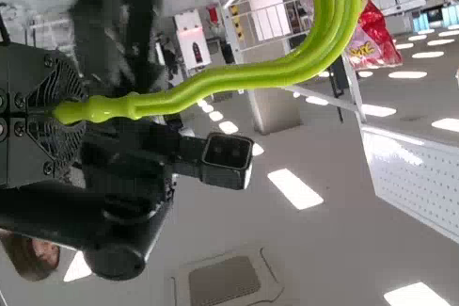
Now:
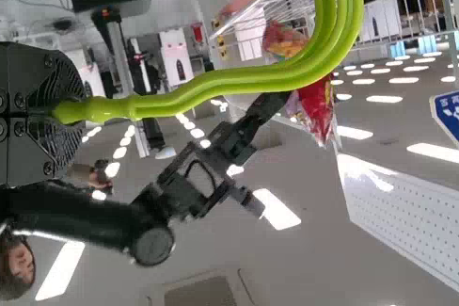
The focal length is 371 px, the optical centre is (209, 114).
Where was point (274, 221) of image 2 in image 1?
[295, 201]
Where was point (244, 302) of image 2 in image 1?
[267, 281]
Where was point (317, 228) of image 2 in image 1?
[341, 207]
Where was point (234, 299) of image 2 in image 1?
[257, 278]
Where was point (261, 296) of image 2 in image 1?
[285, 274]
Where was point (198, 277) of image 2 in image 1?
[221, 257]
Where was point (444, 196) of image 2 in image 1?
out of view
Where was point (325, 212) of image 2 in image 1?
[348, 190]
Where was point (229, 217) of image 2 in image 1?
[251, 198]
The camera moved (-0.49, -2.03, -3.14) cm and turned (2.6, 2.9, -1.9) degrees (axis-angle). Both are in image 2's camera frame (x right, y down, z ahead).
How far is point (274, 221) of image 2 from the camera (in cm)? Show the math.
In image 1: (295, 201)
Lens distortion: small
Without the rotation = (295, 201) rotated by (-2.6, -2.9, 1.9) degrees = (273, 220)
Disparity in x = 273 - 274 = -1 px, too small to triangulate
Estimated depth ~ 391.5 cm
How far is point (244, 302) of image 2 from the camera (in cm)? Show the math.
In image 1: (267, 281)
Lens distortion: small
Without the rotation = (267, 281) rotated by (-2.6, -2.9, 1.9) degrees = (243, 302)
Disparity in x = 243 - 244 = -1 px, too small to triangulate
Estimated depth ~ 269.6 cm
